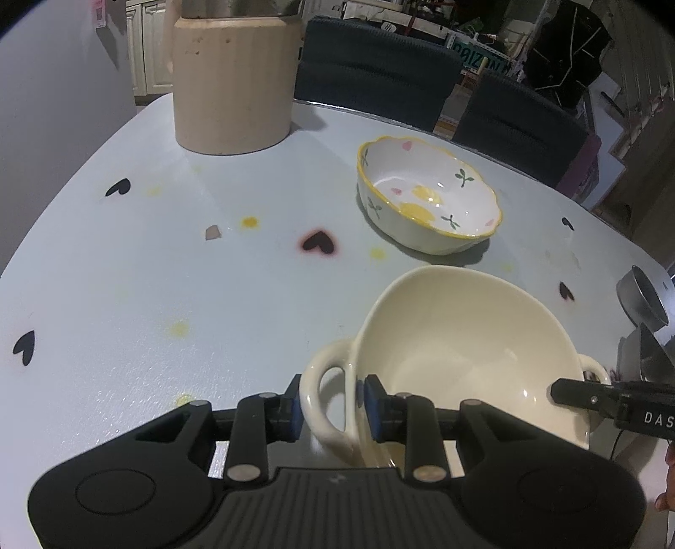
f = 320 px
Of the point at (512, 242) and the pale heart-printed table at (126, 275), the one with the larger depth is the point at (512, 242).
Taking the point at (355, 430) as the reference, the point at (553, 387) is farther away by 4.8 centimeters.
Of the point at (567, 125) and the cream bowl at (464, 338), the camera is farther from the point at (567, 125).
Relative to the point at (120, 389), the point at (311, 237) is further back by 9.5 centimeters.
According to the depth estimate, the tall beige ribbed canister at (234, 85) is 22.2 centimeters from the camera.
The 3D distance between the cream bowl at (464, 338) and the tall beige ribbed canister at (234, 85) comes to 28.8 centimeters.
